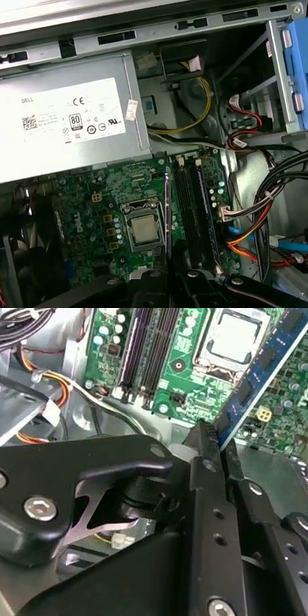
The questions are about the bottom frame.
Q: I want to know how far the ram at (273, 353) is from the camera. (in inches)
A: 5.6 inches
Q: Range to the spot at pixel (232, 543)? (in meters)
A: 0.085 meters
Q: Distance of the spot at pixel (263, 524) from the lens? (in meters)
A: 0.100 meters
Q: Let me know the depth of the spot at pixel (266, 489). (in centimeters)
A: 28.7 centimeters
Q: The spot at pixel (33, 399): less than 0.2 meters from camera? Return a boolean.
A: False
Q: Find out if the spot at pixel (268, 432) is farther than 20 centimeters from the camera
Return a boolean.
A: True
